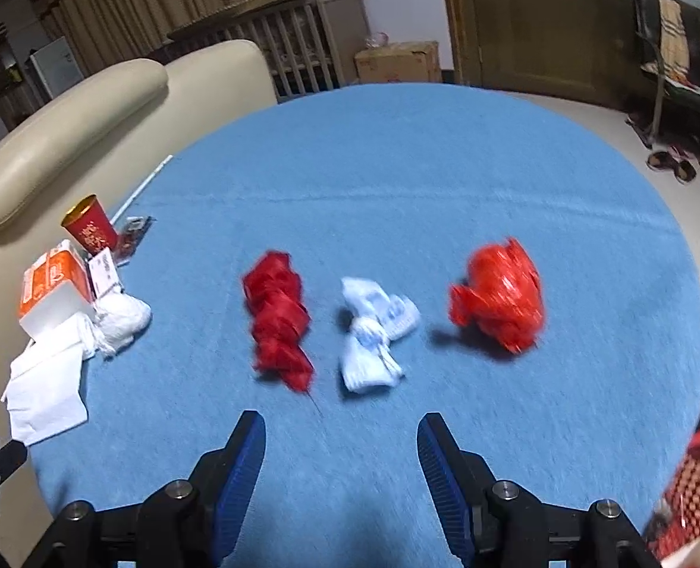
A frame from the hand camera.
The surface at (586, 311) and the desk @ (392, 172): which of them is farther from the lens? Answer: the desk @ (392, 172)
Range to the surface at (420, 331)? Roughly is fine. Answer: 26 cm
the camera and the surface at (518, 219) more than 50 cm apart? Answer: no
